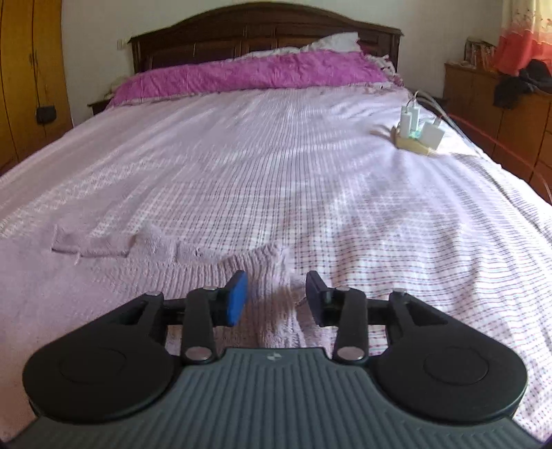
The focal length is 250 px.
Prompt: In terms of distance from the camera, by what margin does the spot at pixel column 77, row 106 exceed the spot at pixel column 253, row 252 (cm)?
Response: 162.1 centimetres

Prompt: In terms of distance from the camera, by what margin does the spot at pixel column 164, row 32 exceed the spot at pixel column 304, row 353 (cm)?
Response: 145.4 centimetres

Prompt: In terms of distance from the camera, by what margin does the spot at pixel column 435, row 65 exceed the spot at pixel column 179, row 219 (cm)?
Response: 132.9 centimetres

